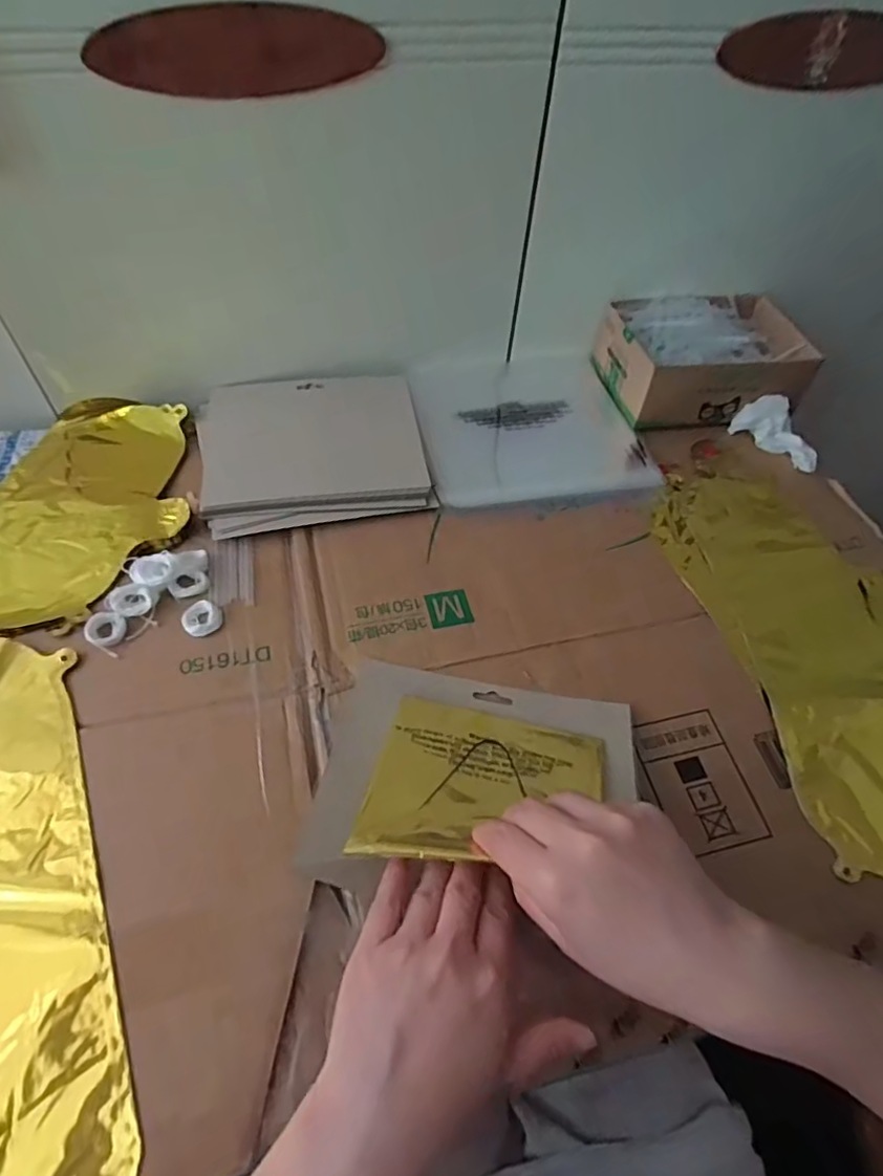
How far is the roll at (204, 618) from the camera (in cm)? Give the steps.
Edges: (181, 618), (223, 618)
Physical size ≈ 3.2 cm
Size in the image = 223 - 181 = 42 px
Focal length ≈ 620 px
Distance = focal length · physical size / size in the image = 620 · 3.2 / 42 = 47.2 cm
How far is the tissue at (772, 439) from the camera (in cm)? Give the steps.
Edges: (730, 421), (817, 466)
Physical size ≈ 9.6 cm
Size in the image = √((817 - 730)² + (466 - 421)²) = 98 px
Distance = focal length · physical size / size in the image = 620 · 9.6 / 98 = 60.7 cm
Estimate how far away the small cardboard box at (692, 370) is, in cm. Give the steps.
Edges: (593, 369), (821, 354)
Physical size ≈ 23.9 cm
Size in the image = √((821 - 593)² + (369 - 354)²) = 228 px
Distance = focal length · physical size / size in the image = 620 · 23.9 / 228 = 65.0 cm
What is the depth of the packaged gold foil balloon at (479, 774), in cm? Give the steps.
Edges: (316, 789), (638, 789)
Physical size ≈ 20.0 cm
Size in the image = 638 - 316 = 322 px
Distance = focal length · physical size / size in the image = 620 · 20.0 / 322 = 38.5 cm
